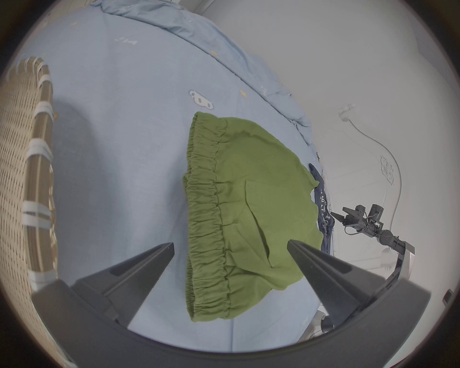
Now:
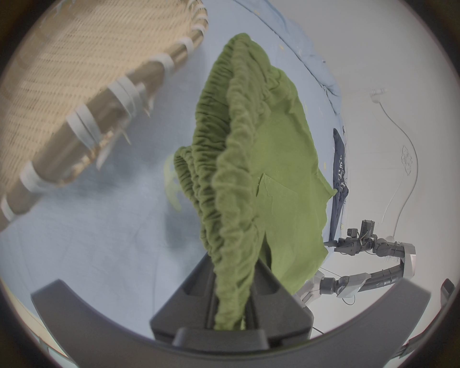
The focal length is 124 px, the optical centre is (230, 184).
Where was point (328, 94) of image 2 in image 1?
[298, 127]
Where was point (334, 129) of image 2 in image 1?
[310, 164]
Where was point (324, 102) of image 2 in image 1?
[296, 139]
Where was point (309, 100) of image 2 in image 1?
hidden
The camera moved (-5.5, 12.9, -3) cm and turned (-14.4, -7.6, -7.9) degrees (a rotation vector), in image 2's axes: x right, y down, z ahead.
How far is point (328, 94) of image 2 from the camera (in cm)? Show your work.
In image 1: (298, 127)
Lens distortion: too large to triangulate
Depth ~ 56.0 cm
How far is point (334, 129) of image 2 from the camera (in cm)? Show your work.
In image 1: (310, 164)
Lens distortion: too large to triangulate
Depth ~ 54.7 cm
